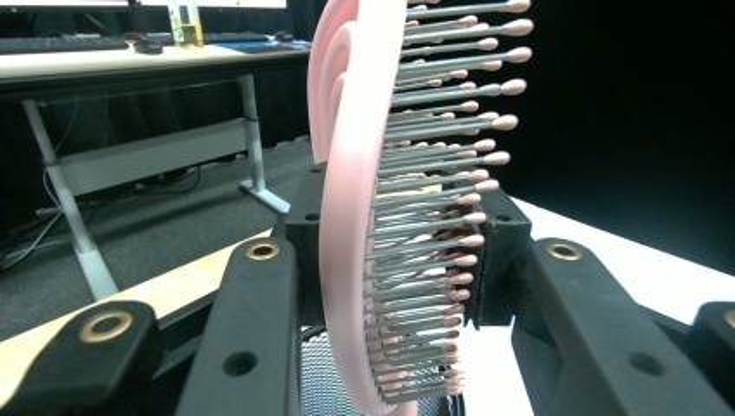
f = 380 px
which of pixel 184,243 and pixel 262,290 does the camera see from farther away

Pixel 184,243.

In terms of distance to the camera, which is greater: pixel 61,78 or pixel 640,94?

Pixel 61,78.

Camera distance of pixel 92,267 in cm?

132.4 centimeters.

Which of these is closer to the viewer: pixel 165,82 or pixel 600,288?

Pixel 600,288.

